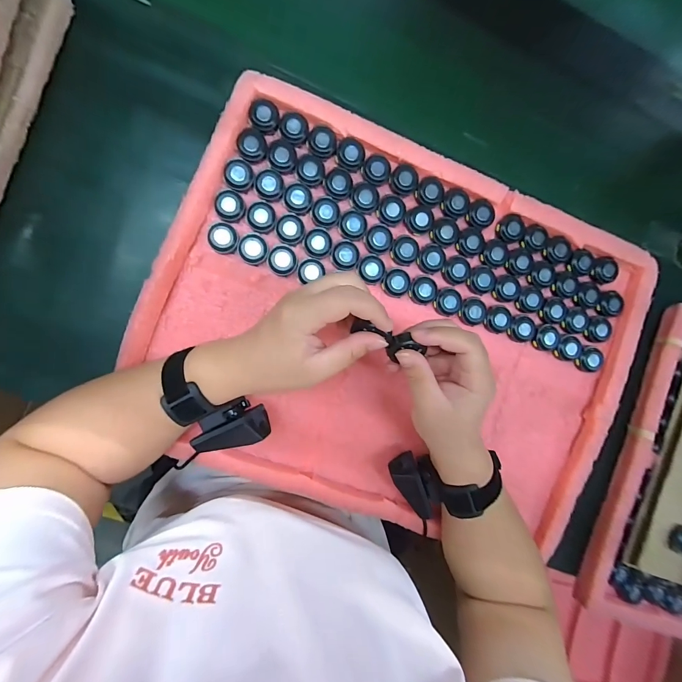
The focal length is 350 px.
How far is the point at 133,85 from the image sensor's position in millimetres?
352

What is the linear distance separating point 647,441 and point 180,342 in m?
0.541

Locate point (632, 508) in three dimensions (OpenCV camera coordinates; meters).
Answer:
(0.347, 0.199, 0.413)

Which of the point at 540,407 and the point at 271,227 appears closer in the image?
the point at 271,227

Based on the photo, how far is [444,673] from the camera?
0.257m

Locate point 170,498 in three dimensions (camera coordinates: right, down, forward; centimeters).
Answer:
(-19.8, 18.3, 40.3)

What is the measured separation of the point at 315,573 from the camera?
26.8 cm

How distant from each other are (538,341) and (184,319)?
0.382m

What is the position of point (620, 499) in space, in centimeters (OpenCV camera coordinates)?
(33.5, 19.0, 41.6)

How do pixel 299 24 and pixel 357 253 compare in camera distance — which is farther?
pixel 299 24

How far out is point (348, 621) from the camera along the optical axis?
249mm

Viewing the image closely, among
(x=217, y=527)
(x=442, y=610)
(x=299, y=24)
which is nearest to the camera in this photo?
(x=217, y=527)

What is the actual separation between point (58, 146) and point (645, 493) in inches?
29.35

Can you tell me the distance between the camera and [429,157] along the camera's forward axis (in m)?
0.358

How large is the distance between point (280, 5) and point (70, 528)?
3.654 ft

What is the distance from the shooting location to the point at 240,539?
265 millimetres

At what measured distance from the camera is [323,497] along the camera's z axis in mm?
362

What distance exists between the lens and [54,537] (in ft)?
0.684

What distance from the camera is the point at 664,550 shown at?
0.398 meters

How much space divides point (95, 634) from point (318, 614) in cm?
13.6

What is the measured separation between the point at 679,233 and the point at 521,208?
0.850ft

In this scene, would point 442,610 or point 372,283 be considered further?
point 442,610

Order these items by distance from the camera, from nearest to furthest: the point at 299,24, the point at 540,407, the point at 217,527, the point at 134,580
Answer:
the point at 134,580
the point at 217,527
the point at 540,407
the point at 299,24
